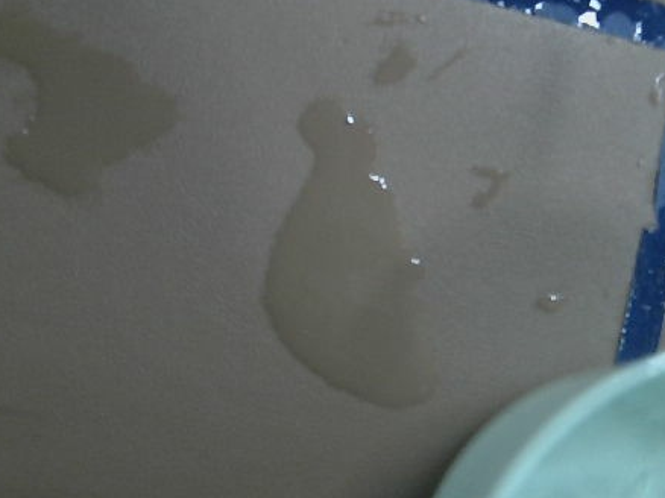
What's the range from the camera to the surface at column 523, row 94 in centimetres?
Approx. 16 centimeters.

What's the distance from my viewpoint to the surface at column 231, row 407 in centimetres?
Approx. 15 centimeters.

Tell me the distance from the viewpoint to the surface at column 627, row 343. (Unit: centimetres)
Approx. 16 centimeters.

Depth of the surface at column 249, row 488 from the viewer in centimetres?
Approx. 15 centimeters.

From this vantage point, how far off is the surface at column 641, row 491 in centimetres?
Approx. 16 centimeters.

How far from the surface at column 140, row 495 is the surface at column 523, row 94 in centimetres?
Approx. 12 centimeters.

